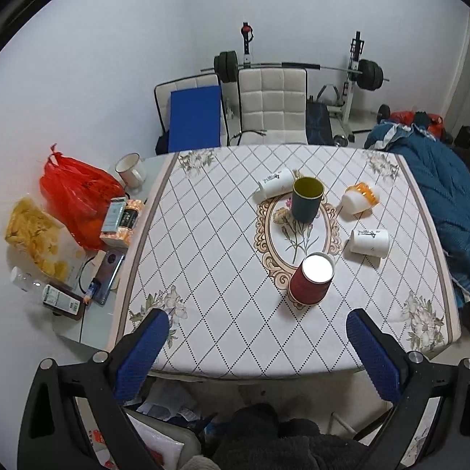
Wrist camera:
If this photo were printed and then turned round through a half circle, which side would the dark cup be on, right or left?

Left

Taking x to grow rightward, would the offset dx = x_centre - x_object for the dark cup be positive or negative?

Negative

